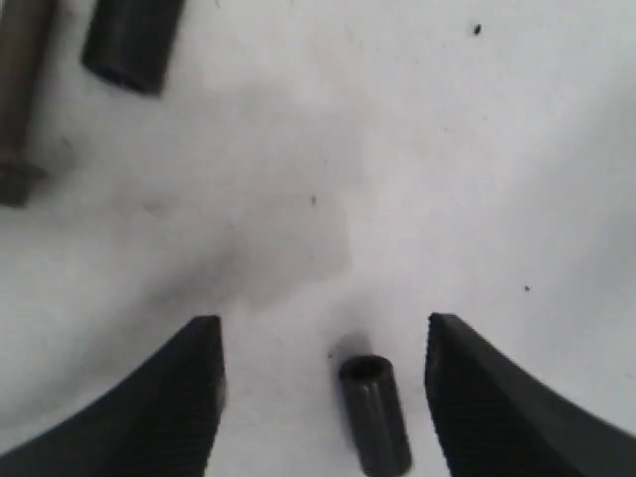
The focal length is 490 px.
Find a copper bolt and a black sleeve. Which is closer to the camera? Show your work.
Copper bolt: pixel (20, 99), depth ≈ 10.3 cm
Black sleeve: pixel (377, 413), depth ≈ 15.2 cm
Compare the depths: 10.3 < 15.2
Closer to the camera: copper bolt
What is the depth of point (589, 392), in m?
0.257
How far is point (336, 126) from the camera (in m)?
0.159
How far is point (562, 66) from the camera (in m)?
0.219
